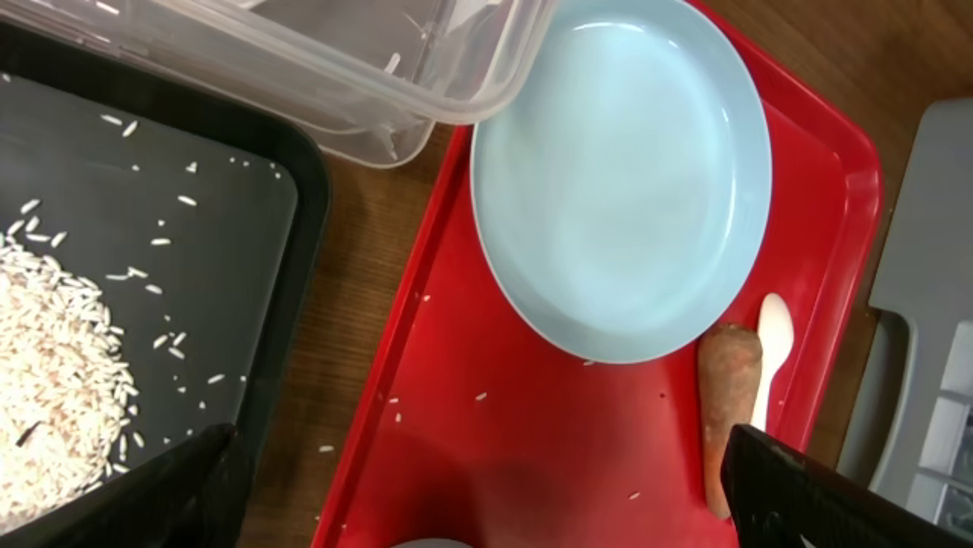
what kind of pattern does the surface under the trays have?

it has a brown wood grain pattern with darker streaks.

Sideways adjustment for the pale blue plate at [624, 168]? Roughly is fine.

Looks like 7 cm right.

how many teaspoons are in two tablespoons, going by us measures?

there are six teaspoons in two us tablespoons.

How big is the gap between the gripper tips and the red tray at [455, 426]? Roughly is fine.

Something like 15 cm.

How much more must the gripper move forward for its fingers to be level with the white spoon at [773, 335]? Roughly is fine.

That'd be 20 cm.

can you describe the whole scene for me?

there's a red tray on a wooden surface, holding a pale blue plate, a small white spoon and an orange-brown carrot-shaped item. to the left is a black tray with a pile of white grains that look like rice, with a clear plastic container above it. a grey plastic object sits at the right edge, and dark gripper fingers poke in from the bottom.

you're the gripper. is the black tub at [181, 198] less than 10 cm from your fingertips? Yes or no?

No

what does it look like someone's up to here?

it looks like rice is being scooped or moved between containers, though the photo doesn't show it actually happening.

